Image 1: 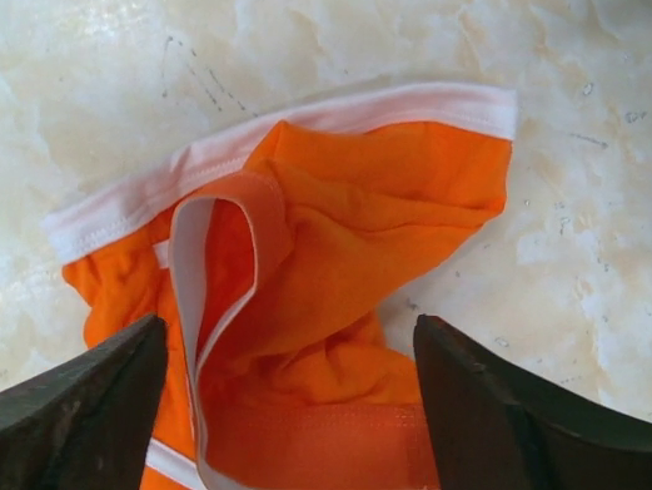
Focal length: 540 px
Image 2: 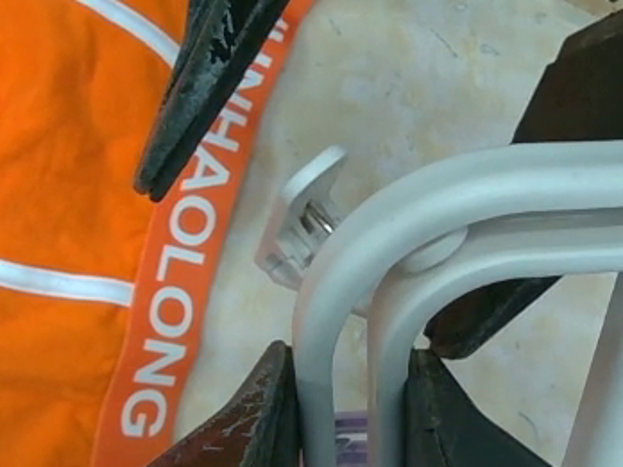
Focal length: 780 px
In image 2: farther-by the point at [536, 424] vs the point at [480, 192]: 0.265 m
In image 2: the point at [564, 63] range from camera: 0.154 m
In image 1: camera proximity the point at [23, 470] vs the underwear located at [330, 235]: The point at [23, 470]
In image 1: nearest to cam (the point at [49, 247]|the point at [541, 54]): The point at [49, 247]
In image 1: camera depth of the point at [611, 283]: 0.239 m
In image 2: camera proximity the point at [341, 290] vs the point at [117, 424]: The point at [341, 290]
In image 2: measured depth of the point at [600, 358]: 0.132 m
